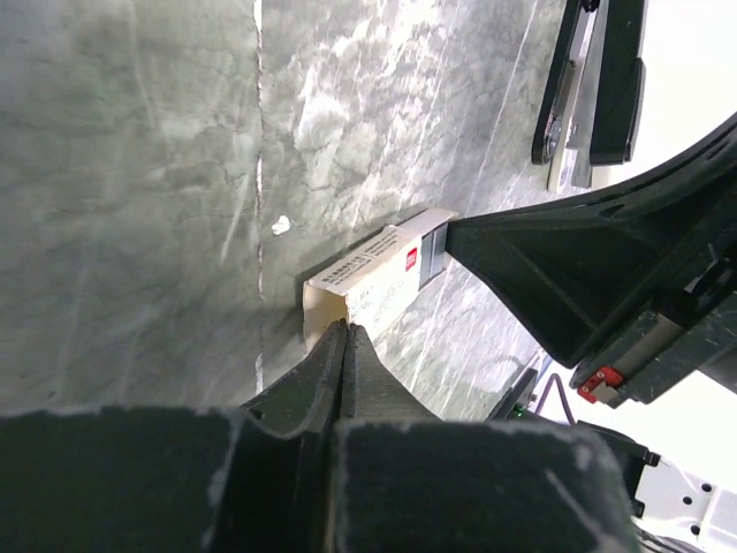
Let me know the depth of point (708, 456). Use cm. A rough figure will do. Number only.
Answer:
67
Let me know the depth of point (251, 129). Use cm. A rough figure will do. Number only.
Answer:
12
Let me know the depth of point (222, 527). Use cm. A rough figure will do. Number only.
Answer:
3
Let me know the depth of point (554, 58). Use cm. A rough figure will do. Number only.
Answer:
30
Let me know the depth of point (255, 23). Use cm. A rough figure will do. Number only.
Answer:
11
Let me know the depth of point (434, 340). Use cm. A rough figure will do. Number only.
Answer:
27
